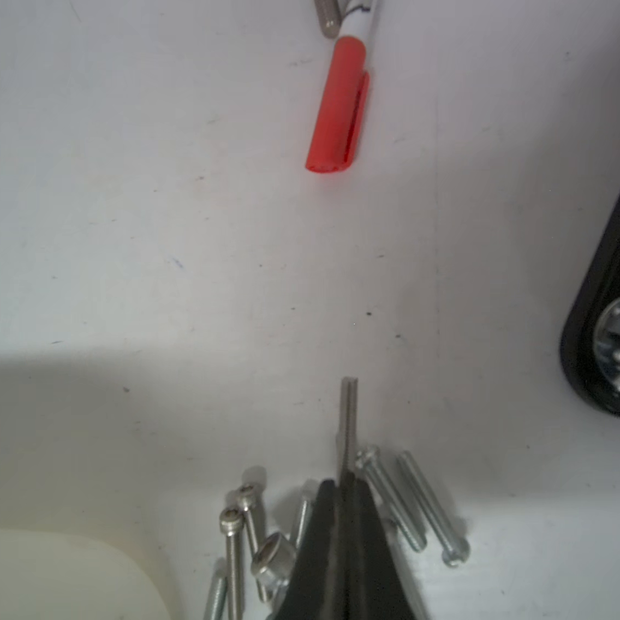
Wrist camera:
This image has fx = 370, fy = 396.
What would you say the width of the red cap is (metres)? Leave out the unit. 0.014
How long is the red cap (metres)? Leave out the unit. 0.043
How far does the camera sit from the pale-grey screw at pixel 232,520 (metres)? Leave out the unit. 0.123
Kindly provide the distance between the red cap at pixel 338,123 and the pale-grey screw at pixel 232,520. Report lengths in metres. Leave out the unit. 0.129
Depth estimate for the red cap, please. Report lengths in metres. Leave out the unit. 0.121
